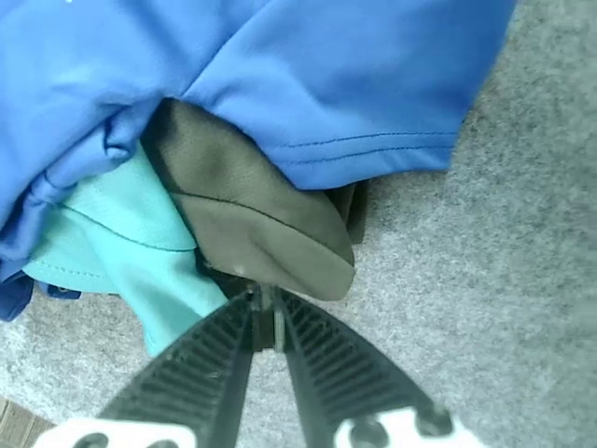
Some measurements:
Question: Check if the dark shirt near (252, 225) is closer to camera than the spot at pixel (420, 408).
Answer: no

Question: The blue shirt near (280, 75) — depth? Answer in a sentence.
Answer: The z-distance from the camera to the blue shirt near (280, 75) is 13.2 centimeters.

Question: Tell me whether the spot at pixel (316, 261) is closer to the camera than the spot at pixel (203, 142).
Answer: no

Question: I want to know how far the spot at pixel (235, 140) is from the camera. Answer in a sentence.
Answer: Along the camera's viewing axis, the spot at pixel (235, 140) is 13.0 centimeters out.

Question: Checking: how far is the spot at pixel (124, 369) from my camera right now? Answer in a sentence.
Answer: The camera is separated from the spot at pixel (124, 369) by 23.2 centimeters.

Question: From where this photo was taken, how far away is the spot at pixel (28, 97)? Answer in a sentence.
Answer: The photo places the spot at pixel (28, 97) at a depth of 10.7 centimeters.

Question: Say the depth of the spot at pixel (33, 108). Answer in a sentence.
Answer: Judging by eye, the spot at pixel (33, 108) is 10.7 centimeters from the camera.

